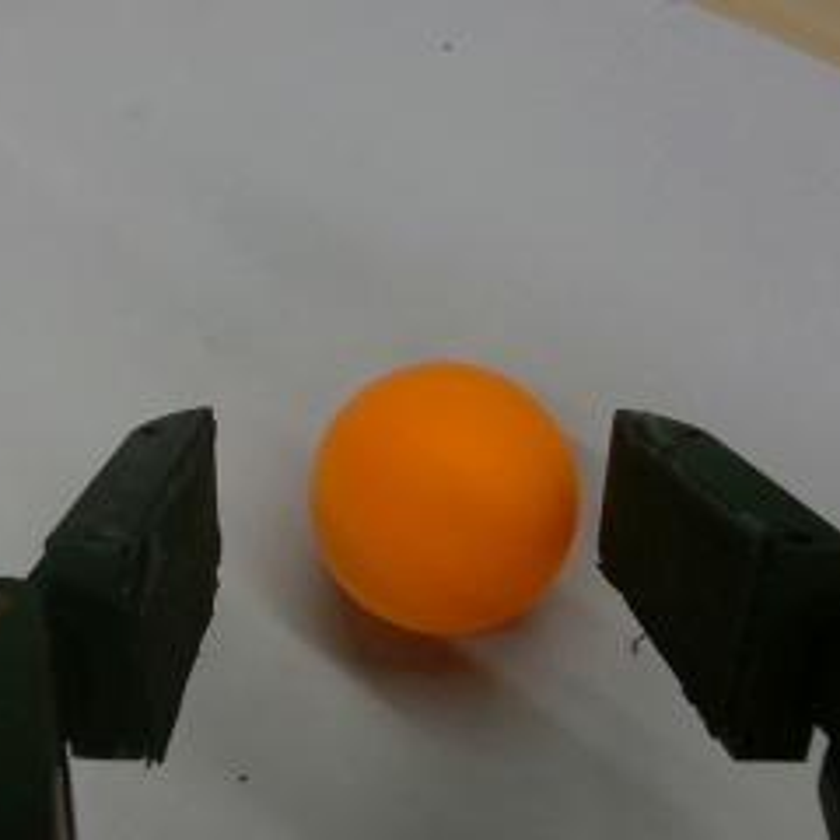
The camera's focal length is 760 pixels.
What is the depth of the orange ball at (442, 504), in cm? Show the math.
Physical span ~ 3.8 cm
Edges: (422, 631), (466, 365)
Span in the image = sqrt((466 - 422)**2 + (631 - 365)**2) = 270 px
Depth = focal length * physical span / span in the image = 760 * 3.8 / 270 = 10.7 cm
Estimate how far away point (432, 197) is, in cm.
16.2
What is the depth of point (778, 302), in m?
0.152
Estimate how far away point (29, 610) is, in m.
0.063
